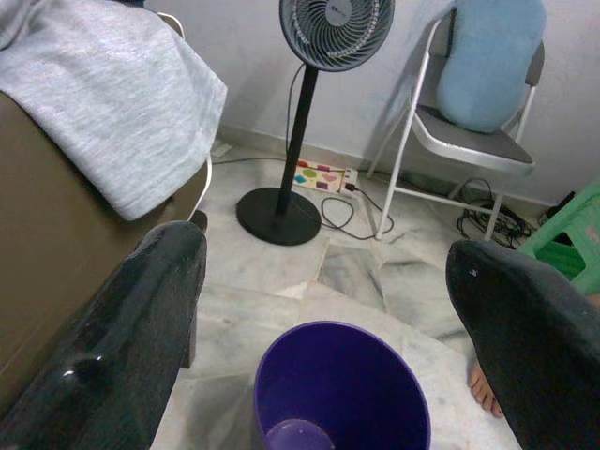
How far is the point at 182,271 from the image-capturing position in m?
0.080

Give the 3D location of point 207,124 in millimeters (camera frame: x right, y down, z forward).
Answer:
(-87, -95, 350)

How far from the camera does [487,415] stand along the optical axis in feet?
3.041

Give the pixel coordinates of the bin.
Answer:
(341, 388)

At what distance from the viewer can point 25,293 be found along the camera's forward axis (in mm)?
227

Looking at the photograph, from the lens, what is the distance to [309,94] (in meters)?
1.017

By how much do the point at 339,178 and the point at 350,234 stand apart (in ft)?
1.049

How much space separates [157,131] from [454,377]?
97.7 centimetres

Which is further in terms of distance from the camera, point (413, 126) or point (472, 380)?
point (413, 126)

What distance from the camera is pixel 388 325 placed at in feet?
3.461

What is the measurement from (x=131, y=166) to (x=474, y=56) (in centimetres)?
125.6

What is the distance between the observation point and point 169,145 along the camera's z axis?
0.964 ft

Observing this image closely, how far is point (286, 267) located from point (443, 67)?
0.855 meters

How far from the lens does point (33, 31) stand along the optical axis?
0.234 m

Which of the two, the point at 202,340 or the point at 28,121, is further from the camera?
the point at 202,340

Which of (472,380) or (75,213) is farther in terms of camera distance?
(472,380)

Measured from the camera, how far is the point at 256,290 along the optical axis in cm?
103.2

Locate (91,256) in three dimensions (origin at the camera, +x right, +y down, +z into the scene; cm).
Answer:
(-15.0, 2.1, 27.0)
